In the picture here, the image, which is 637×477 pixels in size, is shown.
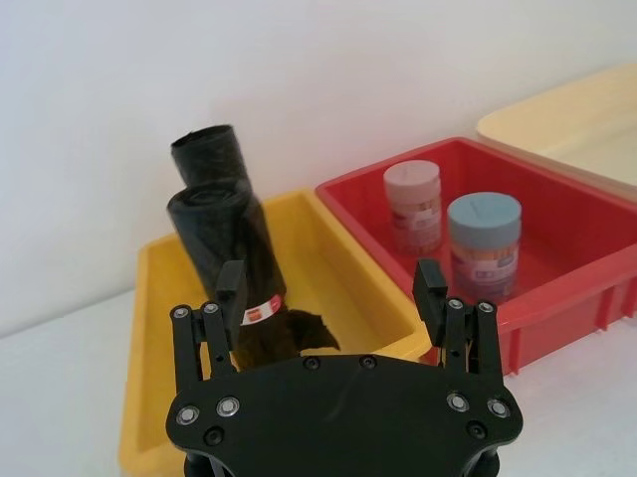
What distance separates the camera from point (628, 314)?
0.29 m

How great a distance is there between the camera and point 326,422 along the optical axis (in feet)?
0.33

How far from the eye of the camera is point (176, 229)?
21.3cm

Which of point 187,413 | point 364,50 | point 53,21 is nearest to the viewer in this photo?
point 187,413

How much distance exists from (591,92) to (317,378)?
605mm

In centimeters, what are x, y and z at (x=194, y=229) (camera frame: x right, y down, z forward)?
(-6.4, -0.5, 20.4)

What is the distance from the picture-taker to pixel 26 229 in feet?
1.25

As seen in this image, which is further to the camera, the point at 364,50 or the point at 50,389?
the point at 364,50

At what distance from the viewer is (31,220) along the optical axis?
378 millimetres

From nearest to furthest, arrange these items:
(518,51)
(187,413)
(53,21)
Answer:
(187,413) < (53,21) < (518,51)

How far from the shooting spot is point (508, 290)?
0.31m

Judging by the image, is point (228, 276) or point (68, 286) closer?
point (228, 276)

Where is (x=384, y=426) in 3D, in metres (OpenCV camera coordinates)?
(0.017, 0.047, 0.098)

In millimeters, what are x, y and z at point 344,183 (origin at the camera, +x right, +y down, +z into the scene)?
(29, -60, 419)

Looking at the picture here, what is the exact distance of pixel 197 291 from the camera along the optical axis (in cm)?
42.0

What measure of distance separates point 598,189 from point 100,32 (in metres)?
0.42

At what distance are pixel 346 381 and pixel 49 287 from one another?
43.3cm

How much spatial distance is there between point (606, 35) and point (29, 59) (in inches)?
26.26

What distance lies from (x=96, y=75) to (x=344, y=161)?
0.848 feet

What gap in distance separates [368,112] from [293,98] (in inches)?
3.63

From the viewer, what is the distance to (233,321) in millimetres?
149

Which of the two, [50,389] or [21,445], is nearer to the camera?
[21,445]

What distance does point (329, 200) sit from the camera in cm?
38.7
